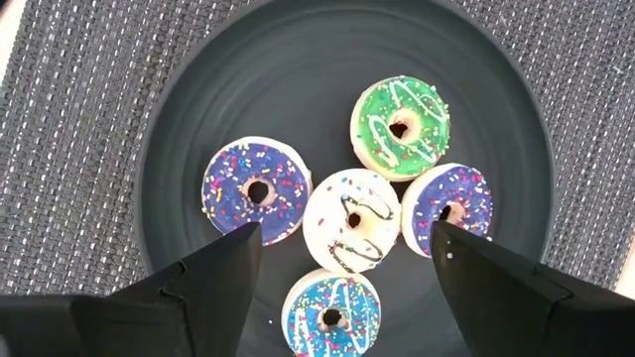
I need to know: is point (439, 293) nearer the camera than point (400, 172) is? (Y/N)
N

what is distance of the round black plate at (516, 118) to the camera
about 16.3 cm

Tell me how far into the scene point (452, 41) sits, measured from the camera.
about 15.4 cm

Can you tell how far point (619, 183) is from the camera?
about 19.6 cm

How far is point (245, 45) from me, looking through this camera?
about 13.8 cm

the depth at point (120, 39)?
about 14.8 cm

Point (431, 54) is how far from the camera?
about 15.9 cm

what is distance between the round black plate at (516, 118) and point (431, 54)
about 5.5 cm

